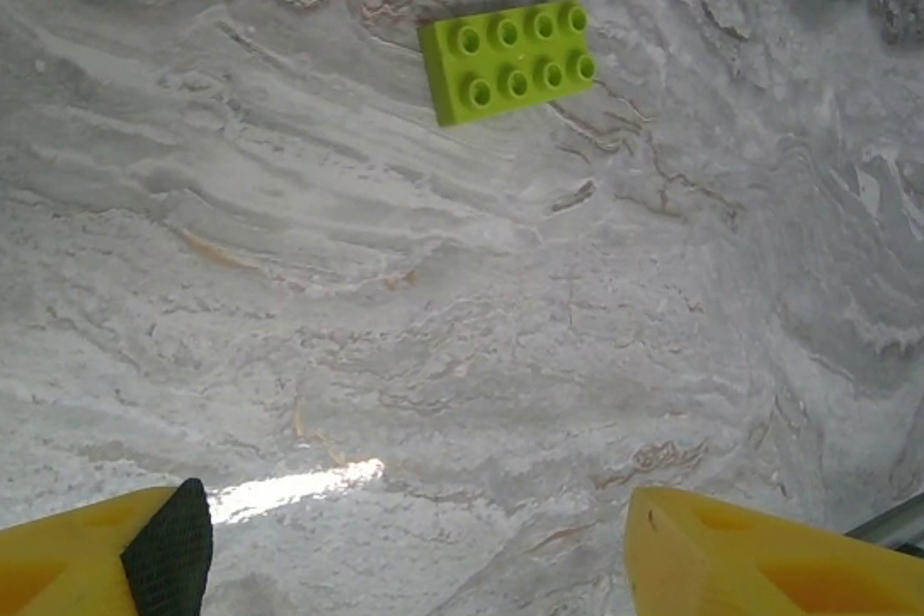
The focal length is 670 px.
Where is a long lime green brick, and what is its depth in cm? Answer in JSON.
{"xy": [494, 63], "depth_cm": 21.1}
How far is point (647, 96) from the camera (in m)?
0.267
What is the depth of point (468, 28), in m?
0.201
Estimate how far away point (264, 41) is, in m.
0.181
